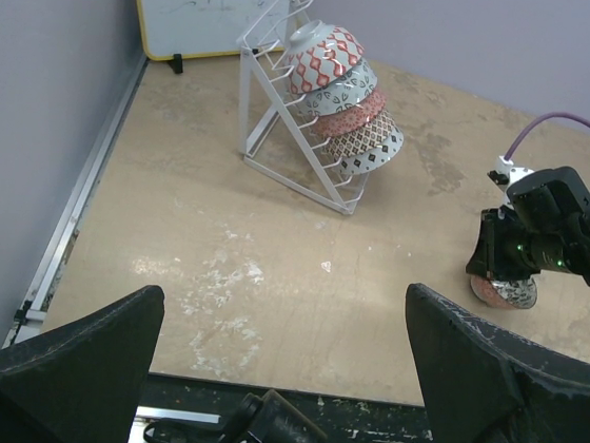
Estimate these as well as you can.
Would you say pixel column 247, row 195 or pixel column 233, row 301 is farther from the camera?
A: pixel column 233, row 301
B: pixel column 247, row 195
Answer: B: pixel column 247, row 195
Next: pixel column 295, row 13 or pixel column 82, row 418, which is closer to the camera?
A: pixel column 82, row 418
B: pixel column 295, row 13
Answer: A: pixel column 82, row 418
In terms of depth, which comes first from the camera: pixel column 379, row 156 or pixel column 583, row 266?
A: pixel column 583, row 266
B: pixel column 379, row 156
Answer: A: pixel column 583, row 266
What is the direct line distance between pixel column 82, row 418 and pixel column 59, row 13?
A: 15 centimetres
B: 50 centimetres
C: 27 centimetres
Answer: B: 50 centimetres
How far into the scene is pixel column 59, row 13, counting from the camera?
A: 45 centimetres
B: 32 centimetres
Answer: A: 45 centimetres
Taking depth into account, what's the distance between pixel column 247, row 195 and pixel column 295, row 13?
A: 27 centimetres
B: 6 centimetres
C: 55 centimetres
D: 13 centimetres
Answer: A: 27 centimetres
